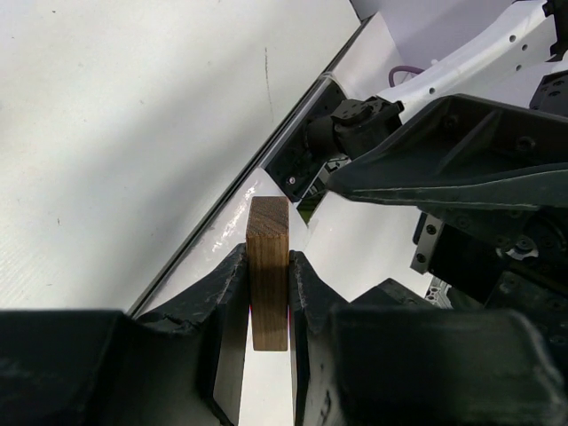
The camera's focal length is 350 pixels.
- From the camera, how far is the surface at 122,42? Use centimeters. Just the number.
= 35.3
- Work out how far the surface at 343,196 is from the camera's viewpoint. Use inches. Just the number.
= 4.6
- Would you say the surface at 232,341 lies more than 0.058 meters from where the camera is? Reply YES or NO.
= YES
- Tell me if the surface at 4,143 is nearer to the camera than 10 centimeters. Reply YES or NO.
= NO
